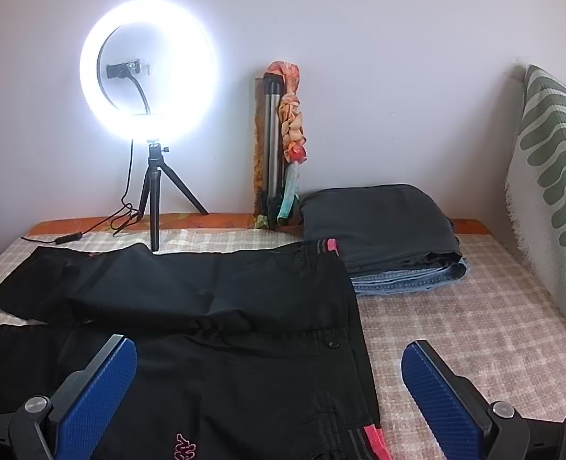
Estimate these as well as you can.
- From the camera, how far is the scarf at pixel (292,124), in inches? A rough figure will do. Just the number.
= 22
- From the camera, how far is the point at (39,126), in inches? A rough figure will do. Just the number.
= 24
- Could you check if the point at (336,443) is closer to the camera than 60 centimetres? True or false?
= true
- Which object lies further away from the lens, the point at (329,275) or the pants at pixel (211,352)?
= point at (329,275)
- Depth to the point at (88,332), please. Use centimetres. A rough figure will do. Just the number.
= 38
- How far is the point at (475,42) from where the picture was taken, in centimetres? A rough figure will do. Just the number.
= 51
